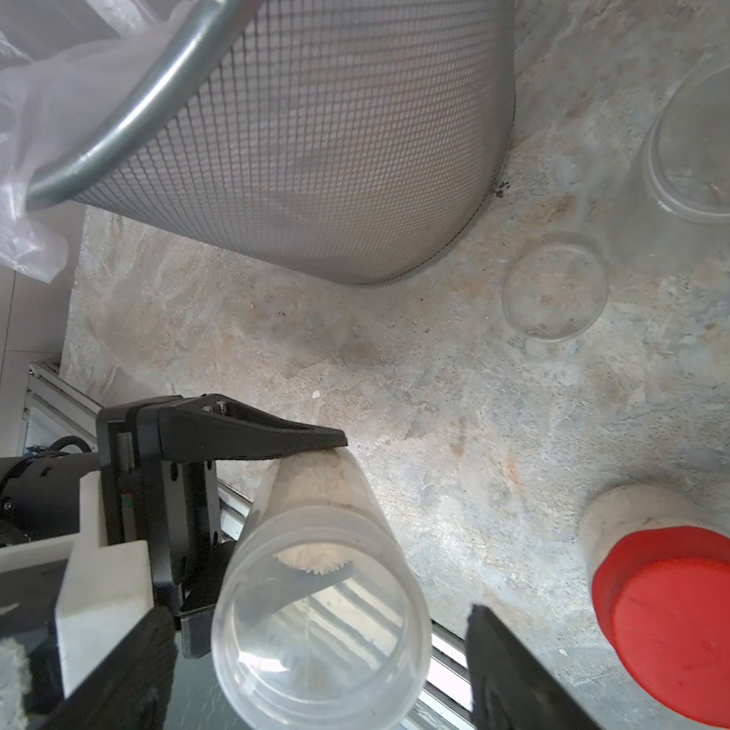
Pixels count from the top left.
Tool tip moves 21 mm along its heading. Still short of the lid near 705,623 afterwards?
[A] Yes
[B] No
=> A
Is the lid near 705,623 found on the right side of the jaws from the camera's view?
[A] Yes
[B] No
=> A
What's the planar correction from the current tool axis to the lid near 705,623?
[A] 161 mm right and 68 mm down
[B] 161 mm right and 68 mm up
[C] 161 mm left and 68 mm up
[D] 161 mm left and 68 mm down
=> A
